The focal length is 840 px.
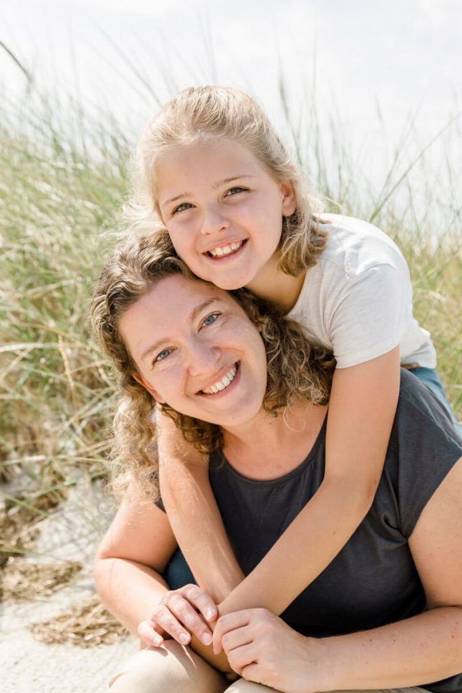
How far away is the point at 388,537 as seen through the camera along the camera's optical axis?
2160 millimetres

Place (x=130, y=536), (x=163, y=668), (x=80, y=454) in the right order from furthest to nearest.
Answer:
1. (x=80, y=454)
2. (x=130, y=536)
3. (x=163, y=668)

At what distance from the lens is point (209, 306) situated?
7.41ft

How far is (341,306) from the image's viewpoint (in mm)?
2367

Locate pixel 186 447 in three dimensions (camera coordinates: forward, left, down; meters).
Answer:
(2.45, 0.13, 0.30)

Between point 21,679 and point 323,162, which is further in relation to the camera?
point 323,162

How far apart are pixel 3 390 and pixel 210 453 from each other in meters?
2.18

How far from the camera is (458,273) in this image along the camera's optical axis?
156 inches

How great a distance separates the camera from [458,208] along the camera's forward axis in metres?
3.79

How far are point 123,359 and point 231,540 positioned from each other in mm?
601

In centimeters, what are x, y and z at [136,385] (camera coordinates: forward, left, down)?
(249, 28, 12)

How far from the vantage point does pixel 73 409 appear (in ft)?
13.1

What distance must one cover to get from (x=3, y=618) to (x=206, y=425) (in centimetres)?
150

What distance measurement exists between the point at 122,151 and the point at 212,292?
7.54 feet

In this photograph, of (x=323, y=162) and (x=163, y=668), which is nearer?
(x=163, y=668)

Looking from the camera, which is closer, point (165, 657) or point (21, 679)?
point (165, 657)

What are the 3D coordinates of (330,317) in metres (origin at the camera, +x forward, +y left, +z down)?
(2.40, -0.29, -0.08)

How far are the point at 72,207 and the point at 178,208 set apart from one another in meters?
2.09

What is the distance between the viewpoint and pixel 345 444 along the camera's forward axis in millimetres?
2135

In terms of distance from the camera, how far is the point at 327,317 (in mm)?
2412

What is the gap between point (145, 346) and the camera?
2250 mm

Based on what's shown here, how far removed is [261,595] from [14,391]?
2.26 meters

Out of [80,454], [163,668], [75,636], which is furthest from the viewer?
[80,454]
